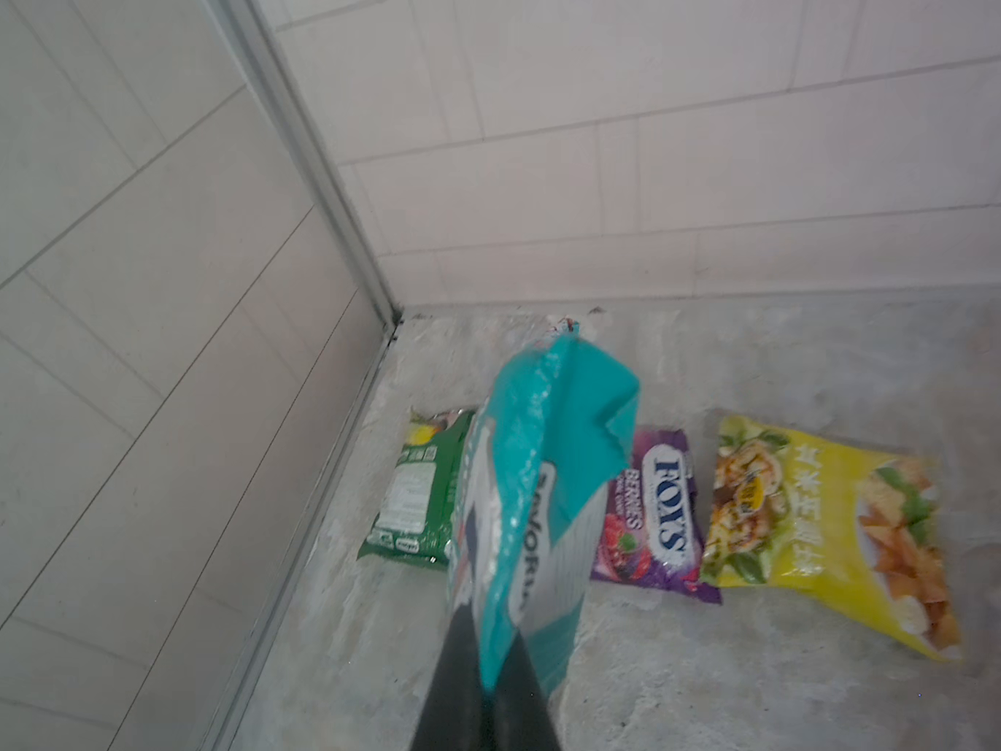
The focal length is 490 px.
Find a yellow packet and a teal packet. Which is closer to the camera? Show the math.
Yellow packet: at (822, 525), depth ≈ 34.9 cm
Teal packet: at (506, 519), depth ≈ 7.9 cm
Comparison: 7.9 < 34.9
Closer: teal packet
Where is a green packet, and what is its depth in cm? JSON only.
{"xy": [408, 534], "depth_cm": 43.4}
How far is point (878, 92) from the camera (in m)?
0.41
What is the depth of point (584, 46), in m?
0.44
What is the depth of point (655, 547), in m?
0.39
